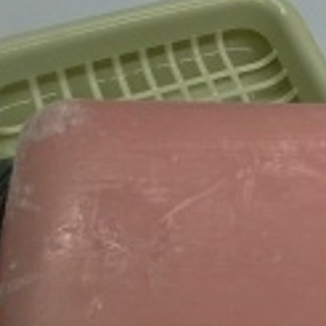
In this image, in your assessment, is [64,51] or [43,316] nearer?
[43,316]

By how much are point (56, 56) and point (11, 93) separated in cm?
2.0

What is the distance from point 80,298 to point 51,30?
0.467 ft

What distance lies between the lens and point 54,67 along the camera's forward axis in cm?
19.8

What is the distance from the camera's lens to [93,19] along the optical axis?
0.196m

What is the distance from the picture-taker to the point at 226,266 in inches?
2.58

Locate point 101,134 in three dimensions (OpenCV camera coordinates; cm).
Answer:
(-0.7, -0.4, 7.2)

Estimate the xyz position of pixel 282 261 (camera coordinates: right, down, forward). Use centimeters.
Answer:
(1.4, 1.1, 6.6)

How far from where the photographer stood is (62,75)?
0.655 feet

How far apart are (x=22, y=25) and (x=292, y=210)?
18.9 cm

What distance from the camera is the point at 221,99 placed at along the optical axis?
203 millimetres

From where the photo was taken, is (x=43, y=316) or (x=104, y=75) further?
(x=104, y=75)

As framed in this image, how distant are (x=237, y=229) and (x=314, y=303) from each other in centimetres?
1.2

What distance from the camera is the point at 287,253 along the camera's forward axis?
0.066 meters

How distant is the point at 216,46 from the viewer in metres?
0.213

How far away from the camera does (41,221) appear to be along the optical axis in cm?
6.9

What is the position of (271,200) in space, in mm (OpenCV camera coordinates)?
(13, 4, 68)

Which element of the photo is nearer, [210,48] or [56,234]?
[56,234]

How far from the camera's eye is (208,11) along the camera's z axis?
0.204 m
